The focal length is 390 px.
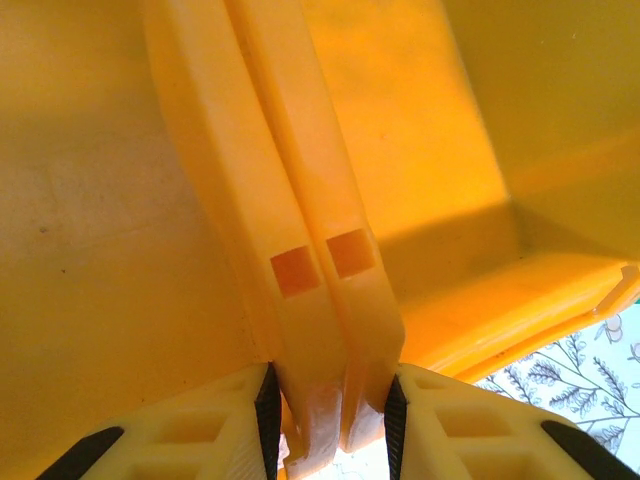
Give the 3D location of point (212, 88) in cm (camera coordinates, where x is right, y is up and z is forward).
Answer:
(-1.7, 2.4, 6.0)

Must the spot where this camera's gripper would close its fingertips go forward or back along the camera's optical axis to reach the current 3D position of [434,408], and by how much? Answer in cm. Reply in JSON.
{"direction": "back", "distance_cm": 2.5}

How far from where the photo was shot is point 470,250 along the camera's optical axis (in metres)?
0.155

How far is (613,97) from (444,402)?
109 millimetres

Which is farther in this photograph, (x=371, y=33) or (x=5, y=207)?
(x=371, y=33)

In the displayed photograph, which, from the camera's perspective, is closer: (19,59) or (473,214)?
(19,59)

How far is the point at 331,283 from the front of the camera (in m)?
0.066

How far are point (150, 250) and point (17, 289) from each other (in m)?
0.038

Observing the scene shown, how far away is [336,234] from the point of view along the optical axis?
0.066m

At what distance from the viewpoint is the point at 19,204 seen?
0.115 metres

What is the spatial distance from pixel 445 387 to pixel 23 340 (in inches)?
4.56

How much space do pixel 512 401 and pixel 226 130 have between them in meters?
0.068

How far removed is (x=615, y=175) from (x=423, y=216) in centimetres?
6.2

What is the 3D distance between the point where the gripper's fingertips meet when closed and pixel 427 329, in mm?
38

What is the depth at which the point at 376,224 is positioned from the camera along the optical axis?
14.7 cm

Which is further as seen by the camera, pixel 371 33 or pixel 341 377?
pixel 371 33

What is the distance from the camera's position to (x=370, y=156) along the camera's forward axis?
5.87 inches

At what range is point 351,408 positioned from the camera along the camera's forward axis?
0.077 meters

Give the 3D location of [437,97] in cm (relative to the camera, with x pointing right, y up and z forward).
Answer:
(4.7, 5.8, 15.8)

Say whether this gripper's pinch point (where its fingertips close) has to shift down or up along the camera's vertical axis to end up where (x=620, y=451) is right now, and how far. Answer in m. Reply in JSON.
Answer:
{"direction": "down", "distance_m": 0.061}

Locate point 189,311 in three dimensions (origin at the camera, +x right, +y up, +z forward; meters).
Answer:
(-0.043, -0.023, 0.124)

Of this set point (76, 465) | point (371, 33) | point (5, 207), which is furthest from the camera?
point (371, 33)

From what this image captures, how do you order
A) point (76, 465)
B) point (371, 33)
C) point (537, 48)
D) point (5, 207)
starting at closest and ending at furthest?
point (76, 465)
point (5, 207)
point (537, 48)
point (371, 33)

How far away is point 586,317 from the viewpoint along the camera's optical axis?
0.127 meters

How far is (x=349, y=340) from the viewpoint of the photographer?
6.6 cm

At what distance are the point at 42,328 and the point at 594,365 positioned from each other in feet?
0.708

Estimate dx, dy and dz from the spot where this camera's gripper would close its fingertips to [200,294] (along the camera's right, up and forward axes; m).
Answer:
(-0.042, 0.017, 0.032)
